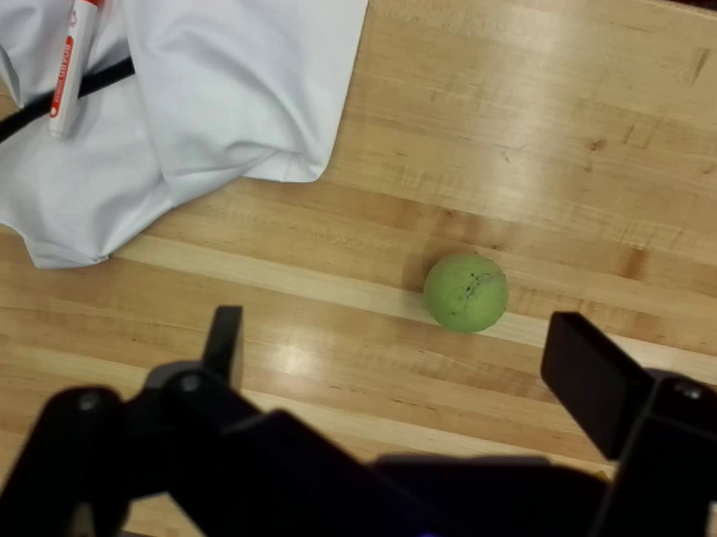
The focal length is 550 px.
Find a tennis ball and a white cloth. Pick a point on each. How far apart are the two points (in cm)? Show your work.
Tennis ball: at (465, 286), depth ≈ 42.2 cm
White cloth: at (224, 111), depth ≈ 40.7 cm
Gap across the image ≈ 22.4 cm
Depth gap = 42.2 − 40.7 = 1.5 cm
Straight-line distance = √(gap across the image² + depth gap²) = √(22.4² + 1.5²) = 22.5 cm
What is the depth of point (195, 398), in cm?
10.8
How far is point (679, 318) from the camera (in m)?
0.482
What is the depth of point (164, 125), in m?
0.409
